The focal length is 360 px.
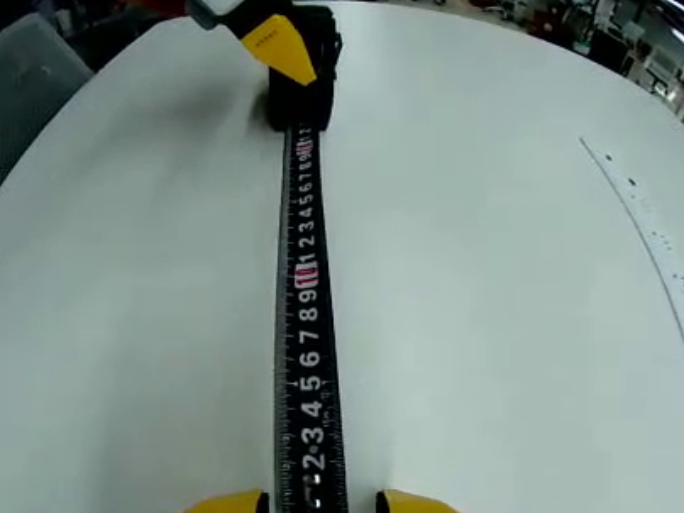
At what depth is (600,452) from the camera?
0.407 ft

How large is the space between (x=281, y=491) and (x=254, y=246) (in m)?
0.120

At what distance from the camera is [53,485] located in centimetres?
9.9

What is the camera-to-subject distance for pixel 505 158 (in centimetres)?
25.0

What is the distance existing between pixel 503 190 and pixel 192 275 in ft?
0.659

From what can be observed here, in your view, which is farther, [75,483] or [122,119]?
[122,119]

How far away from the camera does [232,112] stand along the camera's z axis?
26.5cm

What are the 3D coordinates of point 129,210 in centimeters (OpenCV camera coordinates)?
(-13.2, -3.4, 19.8)

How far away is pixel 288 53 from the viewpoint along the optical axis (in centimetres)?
18.2

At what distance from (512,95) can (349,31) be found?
22.3 cm

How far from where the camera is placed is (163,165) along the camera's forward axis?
0.224 metres

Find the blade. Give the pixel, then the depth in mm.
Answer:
(307,298), 148 mm

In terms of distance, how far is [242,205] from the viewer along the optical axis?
200 mm

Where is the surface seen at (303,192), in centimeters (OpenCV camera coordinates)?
(-2.0, -3.5, 18.9)

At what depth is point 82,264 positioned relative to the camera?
0.172 metres

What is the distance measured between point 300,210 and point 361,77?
8.04 inches

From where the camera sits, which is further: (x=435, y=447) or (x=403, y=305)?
(x=403, y=305)

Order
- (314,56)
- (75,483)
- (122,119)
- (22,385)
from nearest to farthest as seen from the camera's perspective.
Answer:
(75,483) < (22,385) < (314,56) < (122,119)
